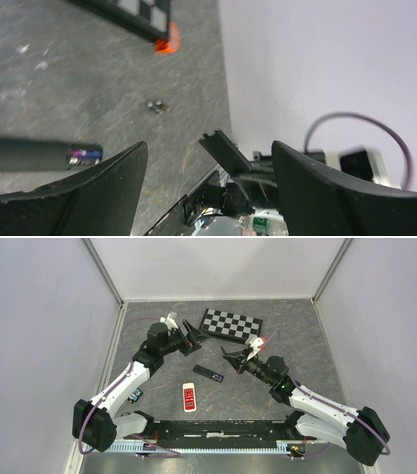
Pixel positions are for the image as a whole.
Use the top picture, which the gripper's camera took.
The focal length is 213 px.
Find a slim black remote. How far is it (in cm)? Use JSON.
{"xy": [34, 155], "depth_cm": 25.8}
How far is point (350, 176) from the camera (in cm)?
8.6
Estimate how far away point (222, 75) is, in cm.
75.7
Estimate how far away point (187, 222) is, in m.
0.537
